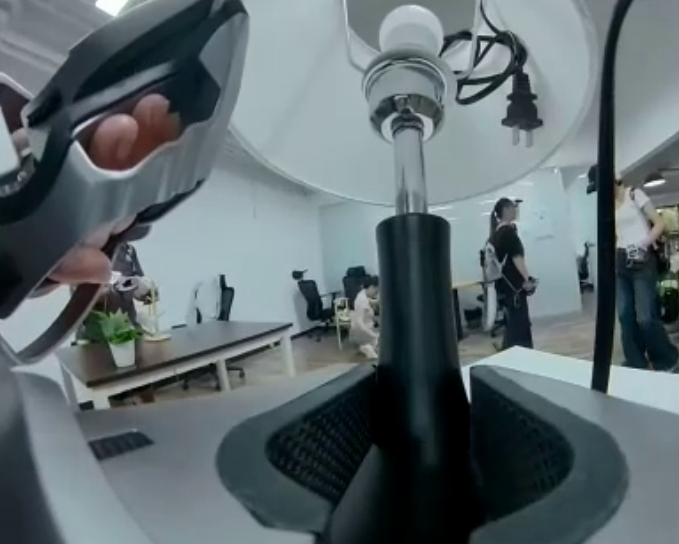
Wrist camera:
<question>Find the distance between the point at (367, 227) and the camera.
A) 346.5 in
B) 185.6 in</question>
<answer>B)</answer>
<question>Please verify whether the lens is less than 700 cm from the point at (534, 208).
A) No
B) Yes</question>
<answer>B)</answer>
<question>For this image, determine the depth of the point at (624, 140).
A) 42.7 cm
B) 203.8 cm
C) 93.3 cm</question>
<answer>B)</answer>
